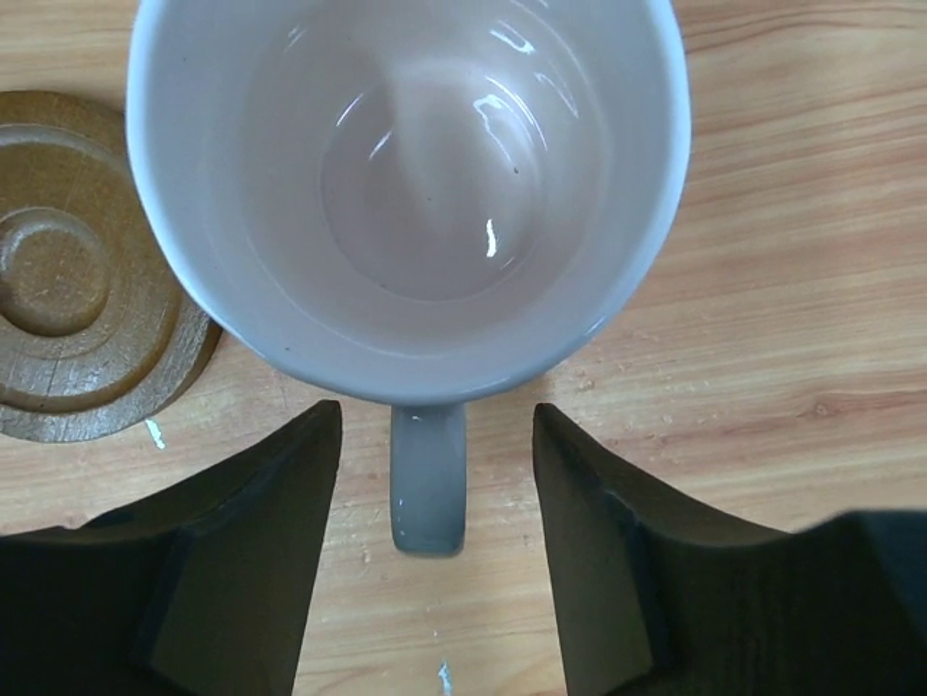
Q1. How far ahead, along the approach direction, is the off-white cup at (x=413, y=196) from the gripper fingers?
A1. roughly 1.4 inches

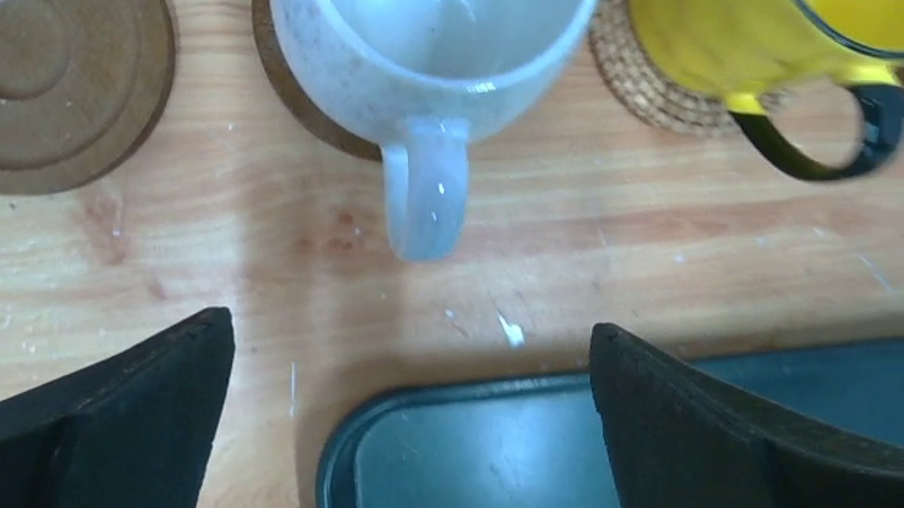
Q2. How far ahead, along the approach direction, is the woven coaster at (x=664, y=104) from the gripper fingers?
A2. roughly 5.2 inches

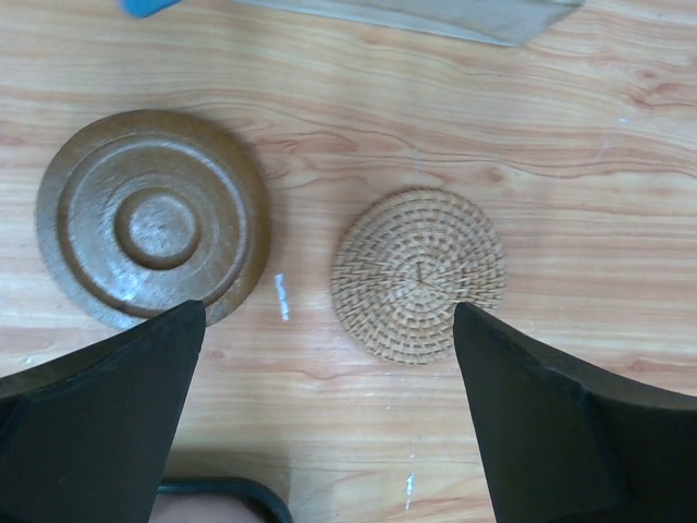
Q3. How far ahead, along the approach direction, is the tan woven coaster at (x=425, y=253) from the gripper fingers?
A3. roughly 2.8 inches

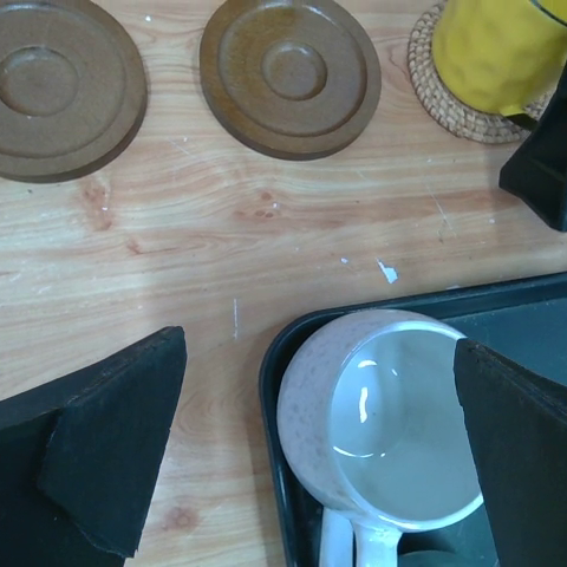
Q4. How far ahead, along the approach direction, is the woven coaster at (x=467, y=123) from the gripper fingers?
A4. roughly 7.7 inches

